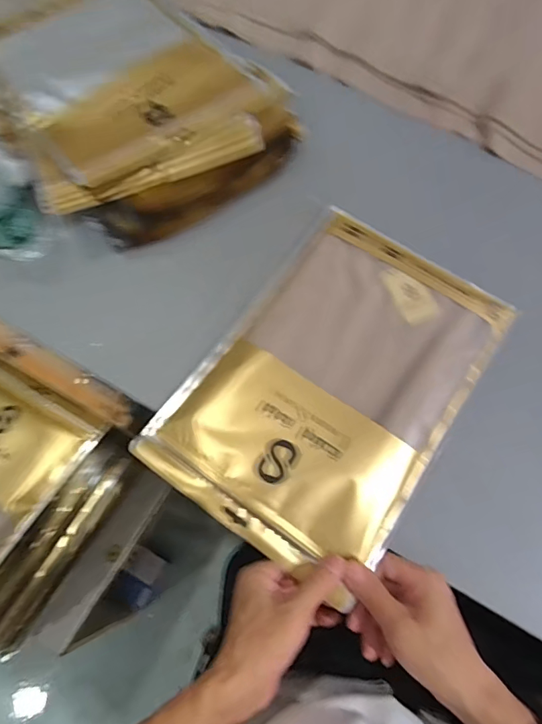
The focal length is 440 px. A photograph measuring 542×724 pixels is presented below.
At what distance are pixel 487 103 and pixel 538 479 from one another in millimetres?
587

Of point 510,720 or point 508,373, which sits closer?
point 510,720

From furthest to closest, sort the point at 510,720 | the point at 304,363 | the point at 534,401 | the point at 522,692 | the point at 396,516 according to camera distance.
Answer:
the point at 534,401, the point at 522,692, the point at 304,363, the point at 396,516, the point at 510,720

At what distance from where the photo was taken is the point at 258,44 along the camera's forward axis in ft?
2.063

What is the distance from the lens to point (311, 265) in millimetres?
499

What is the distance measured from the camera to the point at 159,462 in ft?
1.362

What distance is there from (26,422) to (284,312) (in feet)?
1.319

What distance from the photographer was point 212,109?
49.9 centimetres

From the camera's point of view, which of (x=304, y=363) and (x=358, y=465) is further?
(x=304, y=363)

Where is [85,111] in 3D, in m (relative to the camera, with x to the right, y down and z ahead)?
(-0.224, -0.301, 0.530)

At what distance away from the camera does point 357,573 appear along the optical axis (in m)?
0.376

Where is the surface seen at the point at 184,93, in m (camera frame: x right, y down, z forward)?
(-0.102, -0.317, 0.519)

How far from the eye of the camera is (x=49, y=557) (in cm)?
65.4

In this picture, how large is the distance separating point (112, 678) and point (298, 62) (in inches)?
47.30

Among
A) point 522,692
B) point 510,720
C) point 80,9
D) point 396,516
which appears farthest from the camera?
point 80,9

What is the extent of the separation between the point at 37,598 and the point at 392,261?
703mm

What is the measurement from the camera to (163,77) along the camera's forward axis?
1.747ft

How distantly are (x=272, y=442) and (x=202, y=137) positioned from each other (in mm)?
346

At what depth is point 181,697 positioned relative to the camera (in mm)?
325

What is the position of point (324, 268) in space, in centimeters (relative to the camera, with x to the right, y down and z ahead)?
(6.0, -10.5, 49.5)

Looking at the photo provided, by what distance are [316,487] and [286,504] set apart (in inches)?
1.23

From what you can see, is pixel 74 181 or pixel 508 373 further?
pixel 508 373

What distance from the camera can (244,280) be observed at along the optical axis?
505 millimetres
